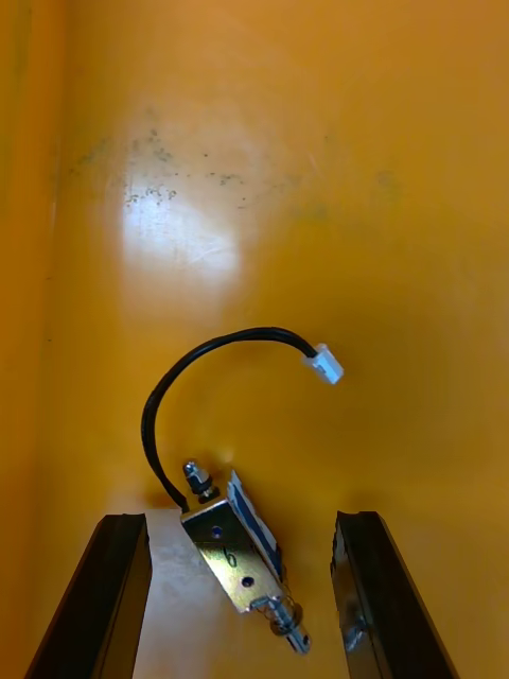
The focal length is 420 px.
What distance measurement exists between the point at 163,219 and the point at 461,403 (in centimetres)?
9.2

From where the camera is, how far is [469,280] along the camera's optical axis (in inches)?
4.17

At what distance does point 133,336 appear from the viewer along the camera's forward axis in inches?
4.30

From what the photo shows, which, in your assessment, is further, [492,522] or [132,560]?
[492,522]

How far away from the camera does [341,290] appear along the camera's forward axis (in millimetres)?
107

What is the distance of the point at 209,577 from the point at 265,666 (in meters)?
0.033

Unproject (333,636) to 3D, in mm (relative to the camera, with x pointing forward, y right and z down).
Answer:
(118, 26, 88)

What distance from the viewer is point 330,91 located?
0.333 feet

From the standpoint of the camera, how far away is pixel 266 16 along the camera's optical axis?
0.100m

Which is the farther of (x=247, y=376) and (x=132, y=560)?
(x=247, y=376)

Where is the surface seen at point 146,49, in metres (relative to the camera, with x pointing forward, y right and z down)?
(0.101, -0.024, -0.069)

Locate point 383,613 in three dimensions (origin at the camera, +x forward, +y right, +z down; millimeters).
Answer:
(73, 25, 50)

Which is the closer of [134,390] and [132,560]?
[132,560]

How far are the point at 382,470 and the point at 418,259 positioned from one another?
0.186 feet

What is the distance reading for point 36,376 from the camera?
110mm

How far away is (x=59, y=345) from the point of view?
110 millimetres

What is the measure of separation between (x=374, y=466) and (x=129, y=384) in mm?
69

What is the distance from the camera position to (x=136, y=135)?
0.104 meters

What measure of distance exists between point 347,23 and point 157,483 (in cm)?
12.7

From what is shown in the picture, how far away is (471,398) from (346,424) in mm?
34

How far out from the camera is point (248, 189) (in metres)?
0.105
